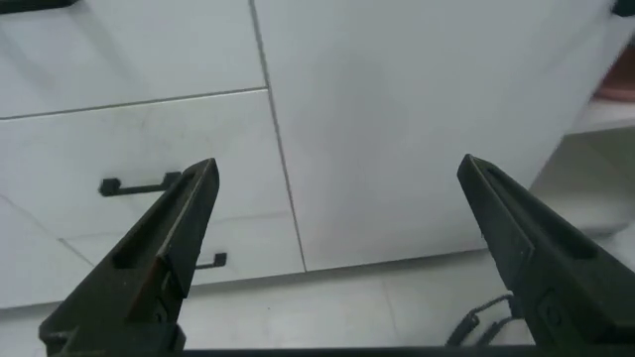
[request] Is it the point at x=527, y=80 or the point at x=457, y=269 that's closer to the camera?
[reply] the point at x=527, y=80
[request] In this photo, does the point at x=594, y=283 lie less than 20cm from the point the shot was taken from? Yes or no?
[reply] yes
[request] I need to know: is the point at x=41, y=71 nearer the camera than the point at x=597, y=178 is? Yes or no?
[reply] yes
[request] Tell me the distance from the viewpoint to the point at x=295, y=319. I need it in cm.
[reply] 68.5cm
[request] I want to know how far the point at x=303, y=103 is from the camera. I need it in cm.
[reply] 35.0cm
